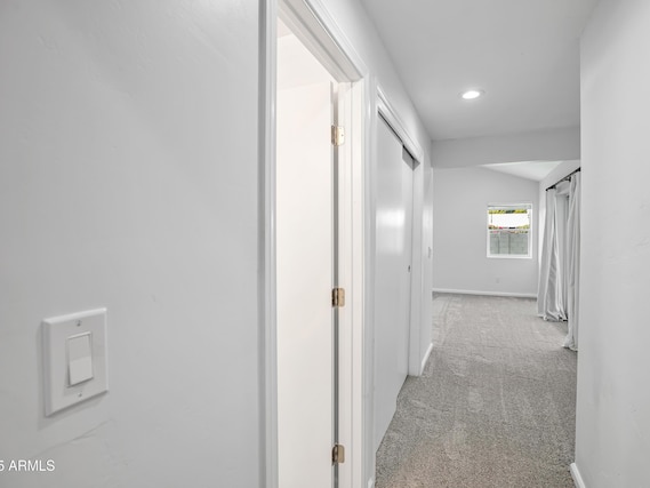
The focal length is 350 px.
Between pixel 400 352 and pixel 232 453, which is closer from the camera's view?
pixel 232 453

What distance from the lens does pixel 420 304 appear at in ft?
11.3

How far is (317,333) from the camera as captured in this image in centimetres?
164

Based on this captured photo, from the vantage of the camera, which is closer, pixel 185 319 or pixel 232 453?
pixel 185 319

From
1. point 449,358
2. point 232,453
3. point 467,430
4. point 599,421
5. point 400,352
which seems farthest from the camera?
point 449,358

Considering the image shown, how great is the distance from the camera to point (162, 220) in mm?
641

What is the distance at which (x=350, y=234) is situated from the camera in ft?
5.24

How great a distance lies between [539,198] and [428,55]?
6.06 m

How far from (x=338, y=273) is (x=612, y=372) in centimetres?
122

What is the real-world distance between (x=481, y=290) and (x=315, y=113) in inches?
271

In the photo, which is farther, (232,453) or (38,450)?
(232,453)

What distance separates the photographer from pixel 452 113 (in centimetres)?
312

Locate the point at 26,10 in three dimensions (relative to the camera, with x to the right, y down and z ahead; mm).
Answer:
(-375, -294, 450)

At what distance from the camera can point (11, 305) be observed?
0.44 meters

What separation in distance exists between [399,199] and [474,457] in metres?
1.70

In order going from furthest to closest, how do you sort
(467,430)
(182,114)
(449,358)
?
(449,358)
(467,430)
(182,114)

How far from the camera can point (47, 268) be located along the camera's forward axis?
478mm

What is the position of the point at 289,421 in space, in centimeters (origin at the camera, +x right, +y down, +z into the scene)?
(-17, 88, 173)

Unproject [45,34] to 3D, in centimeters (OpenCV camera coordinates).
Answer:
(-37, -27, 47)

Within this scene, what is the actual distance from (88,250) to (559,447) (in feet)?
8.85

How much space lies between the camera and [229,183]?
0.80m

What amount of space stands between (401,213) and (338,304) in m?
1.23

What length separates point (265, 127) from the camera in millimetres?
908
